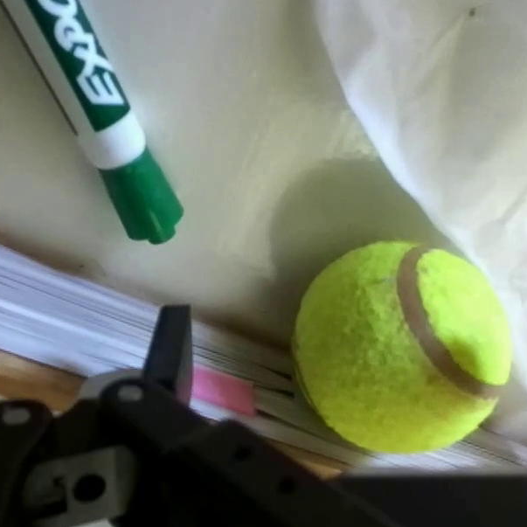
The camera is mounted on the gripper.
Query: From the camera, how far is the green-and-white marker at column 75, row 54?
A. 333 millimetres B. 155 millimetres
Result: B
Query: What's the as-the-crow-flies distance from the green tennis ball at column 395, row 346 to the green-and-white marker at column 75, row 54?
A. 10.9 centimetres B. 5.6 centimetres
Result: A
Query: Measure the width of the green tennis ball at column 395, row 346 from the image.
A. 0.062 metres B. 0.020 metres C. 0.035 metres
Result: A
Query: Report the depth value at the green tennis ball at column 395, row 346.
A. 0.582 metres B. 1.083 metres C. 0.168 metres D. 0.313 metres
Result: C
